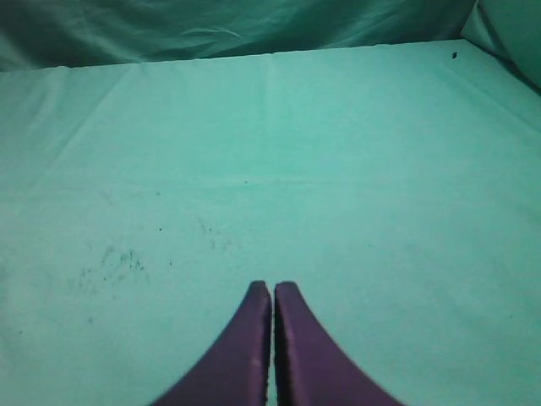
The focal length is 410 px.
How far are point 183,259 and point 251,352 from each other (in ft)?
0.855

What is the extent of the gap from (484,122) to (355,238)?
22.9 cm

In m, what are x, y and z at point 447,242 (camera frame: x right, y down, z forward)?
(0.133, 0.041, 0.318)

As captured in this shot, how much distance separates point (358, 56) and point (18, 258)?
513 mm

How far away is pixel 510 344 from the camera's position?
249 mm

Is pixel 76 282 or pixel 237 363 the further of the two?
pixel 76 282

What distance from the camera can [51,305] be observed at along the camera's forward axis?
304mm

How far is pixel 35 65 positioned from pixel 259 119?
496mm

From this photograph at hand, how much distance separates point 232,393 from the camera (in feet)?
0.215

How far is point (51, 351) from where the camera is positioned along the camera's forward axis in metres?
0.274

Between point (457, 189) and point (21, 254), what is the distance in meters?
0.377

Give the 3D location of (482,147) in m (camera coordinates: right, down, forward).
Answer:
(0.206, -0.040, 0.411)

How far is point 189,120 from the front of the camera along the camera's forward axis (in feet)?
1.703

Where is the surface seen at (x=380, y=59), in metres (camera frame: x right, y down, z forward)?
(0.159, -0.188, 0.611)

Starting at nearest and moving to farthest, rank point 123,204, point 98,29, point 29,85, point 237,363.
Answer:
point 237,363
point 123,204
point 29,85
point 98,29

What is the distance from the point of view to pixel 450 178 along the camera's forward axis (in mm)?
378

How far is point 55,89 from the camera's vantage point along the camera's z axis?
641 millimetres

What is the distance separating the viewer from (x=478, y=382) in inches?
9.18

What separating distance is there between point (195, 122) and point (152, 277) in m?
0.247

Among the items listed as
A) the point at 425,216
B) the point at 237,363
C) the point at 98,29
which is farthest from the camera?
the point at 98,29

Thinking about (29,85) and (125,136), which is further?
(29,85)

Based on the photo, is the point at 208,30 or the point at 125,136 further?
the point at 208,30

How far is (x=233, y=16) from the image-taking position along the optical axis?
0.689m
